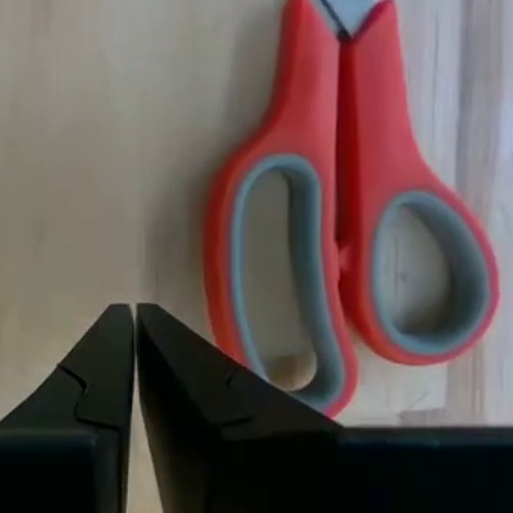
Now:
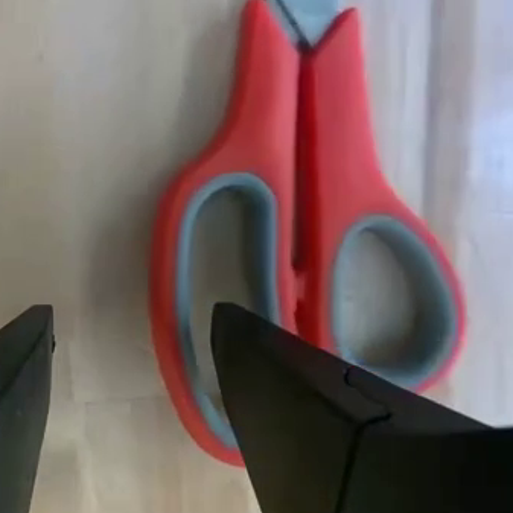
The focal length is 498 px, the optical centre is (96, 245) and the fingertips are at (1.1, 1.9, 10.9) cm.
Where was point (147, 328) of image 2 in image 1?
[204, 304]
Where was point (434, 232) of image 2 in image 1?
[468, 205]
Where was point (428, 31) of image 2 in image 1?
[460, 18]
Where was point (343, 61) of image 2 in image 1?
[381, 47]
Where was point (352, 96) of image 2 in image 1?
[390, 81]
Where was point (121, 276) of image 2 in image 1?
[177, 254]
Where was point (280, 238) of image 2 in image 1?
[324, 212]
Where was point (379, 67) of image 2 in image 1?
[414, 53]
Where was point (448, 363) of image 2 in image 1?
[480, 330]
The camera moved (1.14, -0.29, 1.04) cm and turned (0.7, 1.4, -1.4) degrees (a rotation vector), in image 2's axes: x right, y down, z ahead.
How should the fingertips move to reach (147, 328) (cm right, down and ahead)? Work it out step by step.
Match in image 1: (204, 304)
Lens distortion: small
With the camera's turn undone = (204, 304) rotated by (-0.7, -1.4, 1.4) degrees = (190, 312)
Disparity in x = 190 - 147 = 43 px
Pixels from centre = 190 - 96 = 94 px
Depth = (focal length × move right - pixels from centre × move ahead) / disparity = (498 × 1.14 - 94 × 1.04) / 43 = (567.72 - 97.76) / 43 = 469.96 / 43 = 10.9 cm
Right of the camera = (x - centre x) × depth / focal length = (147 - 96) × 10.9 / 498 = 1.1 cm
Down from the camera = (y - centre y) × depth / focal length = (328 - 245) × 10.9 / 498 = 1.8 cm
From the fingertips = (right, down, depth) - fingertips = (1.1, 1.8, 10.9) - (1.1, 1.9, 10.9) = (0.0, -0.1, 0.0) cm
Between the fingers? yes
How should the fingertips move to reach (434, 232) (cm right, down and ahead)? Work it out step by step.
Match in image 1: (468, 205)
Lens distortion: small, but the parallax is too slight for a reliable depth
Depth ≈ 12.2 cm
Right of the camera = (x - centre x) × depth / focal length = (434 - 96) × 12.2 / 498 = 8.3 cm
Down from the camera = (y - centre y) × depth / focal length = (232 - 245) × 12.2 / 498 = -0.3 cm
From the fingertips = (right, down, depth) - fingertips = (8.3, -0.3, 12.2) - (1.1, 1.9, 10.9) = (7.2, -2.2, 1.3) cm
Between the fingers? no
